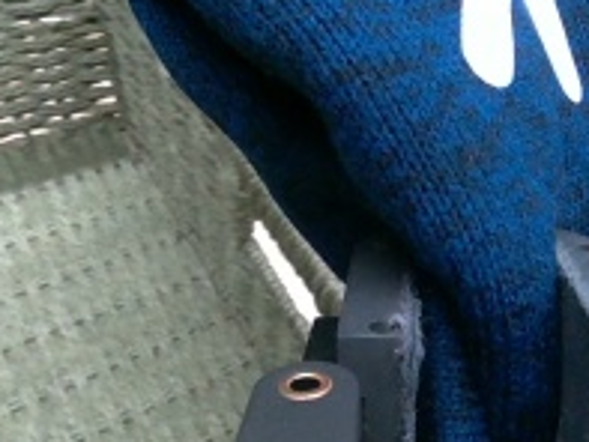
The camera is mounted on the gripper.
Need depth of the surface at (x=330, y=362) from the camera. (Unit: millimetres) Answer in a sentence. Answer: The surface at (x=330, y=362) appears at a camera distance of 81 millimetres.
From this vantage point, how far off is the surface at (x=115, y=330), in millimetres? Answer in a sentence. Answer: The z-distance from the camera to the surface at (x=115, y=330) is 306 millimetres.
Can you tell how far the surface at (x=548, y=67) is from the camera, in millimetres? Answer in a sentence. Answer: The surface at (x=548, y=67) sits 96 millimetres from the camera.
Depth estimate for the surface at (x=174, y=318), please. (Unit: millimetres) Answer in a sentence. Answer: From where the picture was taken, the surface at (x=174, y=318) is about 312 millimetres away.
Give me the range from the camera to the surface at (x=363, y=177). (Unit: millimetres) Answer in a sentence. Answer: The distance between the lens and the surface at (x=363, y=177) is 84 millimetres.
